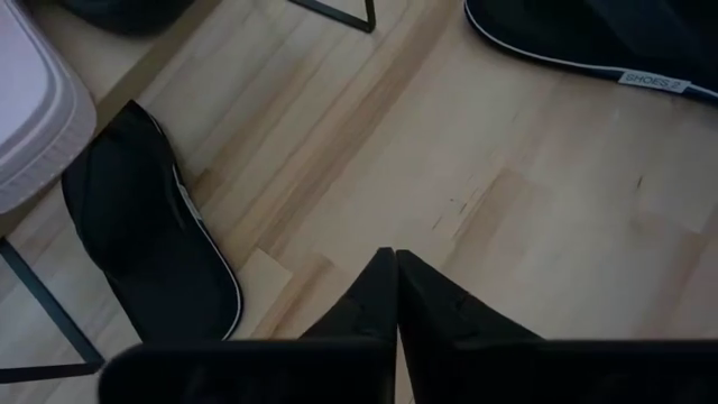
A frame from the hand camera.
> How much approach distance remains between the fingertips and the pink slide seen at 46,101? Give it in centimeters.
6.4 cm
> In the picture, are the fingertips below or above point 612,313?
above
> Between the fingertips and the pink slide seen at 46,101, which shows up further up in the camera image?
the pink slide seen at 46,101
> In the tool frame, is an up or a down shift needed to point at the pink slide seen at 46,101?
up
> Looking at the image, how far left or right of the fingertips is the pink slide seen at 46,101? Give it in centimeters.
14.6 cm to the left
